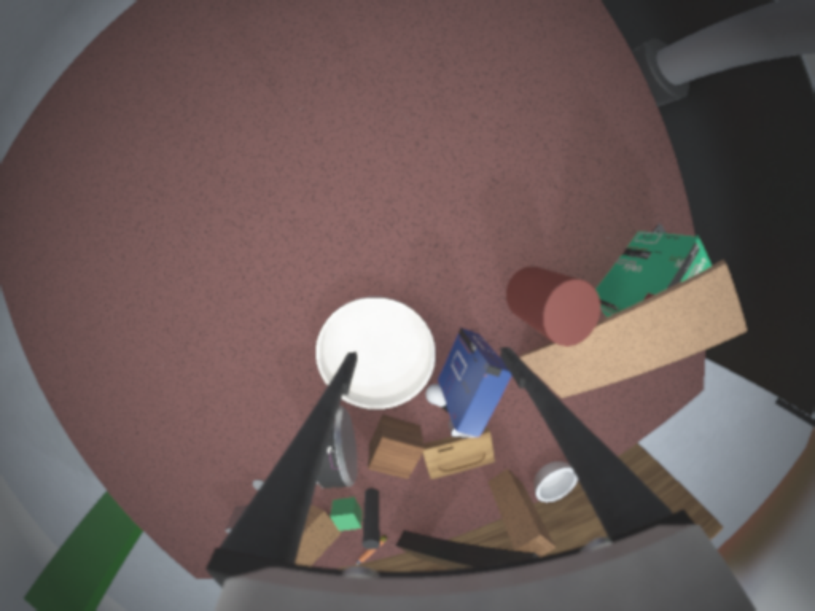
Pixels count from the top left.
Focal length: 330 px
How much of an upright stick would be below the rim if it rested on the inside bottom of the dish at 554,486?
0.022m

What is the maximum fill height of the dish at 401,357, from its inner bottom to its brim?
0.017m

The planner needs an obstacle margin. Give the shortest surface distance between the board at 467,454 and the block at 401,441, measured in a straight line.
0.012m

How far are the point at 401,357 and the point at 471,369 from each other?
0.089m

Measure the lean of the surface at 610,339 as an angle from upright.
47 degrees

